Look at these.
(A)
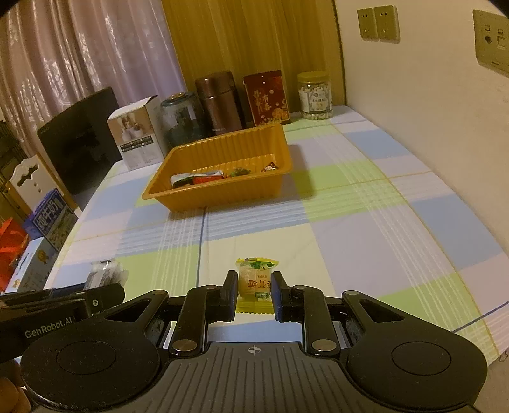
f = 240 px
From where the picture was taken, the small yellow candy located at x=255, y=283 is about one hundred thirty-six millimetres away.
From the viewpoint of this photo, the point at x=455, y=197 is three hundred seventeen millimetres away.
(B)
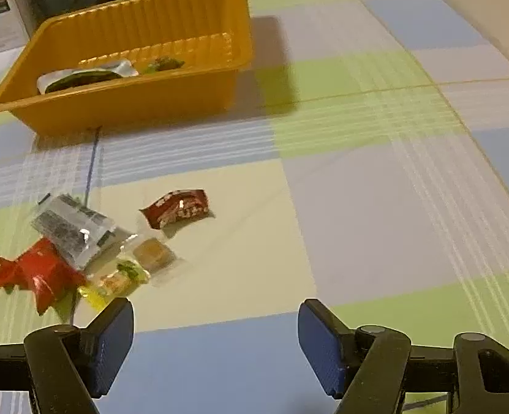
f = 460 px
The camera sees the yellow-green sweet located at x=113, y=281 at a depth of three hundred eight millimetres.
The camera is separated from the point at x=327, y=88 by four hundred forty-seven millimetres.
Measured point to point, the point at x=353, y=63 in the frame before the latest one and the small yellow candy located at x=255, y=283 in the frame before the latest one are seven hundred twenty-four millimetres apart.
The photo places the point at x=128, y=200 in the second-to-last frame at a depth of five hundred twenty-seven millimetres.
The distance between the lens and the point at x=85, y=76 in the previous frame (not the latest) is one thousand seventy-nine millimetres.
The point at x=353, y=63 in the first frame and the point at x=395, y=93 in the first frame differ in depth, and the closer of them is the point at x=395, y=93 in the first frame.
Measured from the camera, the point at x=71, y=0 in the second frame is six hundred eight millimetres away.
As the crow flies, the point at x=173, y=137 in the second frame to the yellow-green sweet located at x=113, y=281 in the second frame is one hundred sixty-eight millimetres.
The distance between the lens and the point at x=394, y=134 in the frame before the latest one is four hundred ninety-seven millimetres.
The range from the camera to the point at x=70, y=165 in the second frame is four hundred eighteen millimetres.
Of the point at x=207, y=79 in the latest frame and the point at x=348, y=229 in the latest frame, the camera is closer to the point at x=348, y=229 in the latest frame.
